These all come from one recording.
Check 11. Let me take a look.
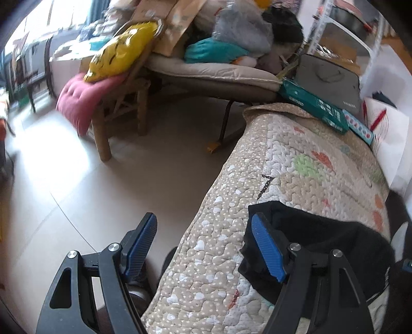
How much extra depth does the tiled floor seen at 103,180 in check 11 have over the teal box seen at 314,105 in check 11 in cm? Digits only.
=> 11.3
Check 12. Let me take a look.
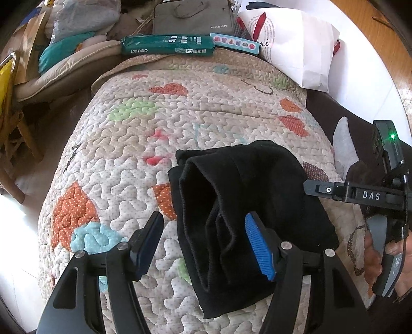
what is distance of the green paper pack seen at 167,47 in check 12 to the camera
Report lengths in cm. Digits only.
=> 39.2
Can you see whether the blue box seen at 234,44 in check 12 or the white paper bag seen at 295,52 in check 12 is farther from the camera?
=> blue box
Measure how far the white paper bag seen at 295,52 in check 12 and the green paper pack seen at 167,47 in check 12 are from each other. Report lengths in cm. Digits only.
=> 45.4
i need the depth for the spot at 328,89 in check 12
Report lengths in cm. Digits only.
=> 42.2
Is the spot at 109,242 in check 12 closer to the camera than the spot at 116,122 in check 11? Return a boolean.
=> true
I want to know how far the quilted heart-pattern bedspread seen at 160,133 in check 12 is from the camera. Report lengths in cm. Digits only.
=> 24.2
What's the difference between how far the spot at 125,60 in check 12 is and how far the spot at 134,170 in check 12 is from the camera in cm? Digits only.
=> 20.5
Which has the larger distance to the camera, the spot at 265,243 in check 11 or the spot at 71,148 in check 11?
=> spot at 71,148 in check 11
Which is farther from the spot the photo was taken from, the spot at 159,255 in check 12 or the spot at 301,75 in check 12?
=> spot at 301,75 in check 12
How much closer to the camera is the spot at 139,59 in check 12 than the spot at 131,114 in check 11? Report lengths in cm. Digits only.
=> 32.8
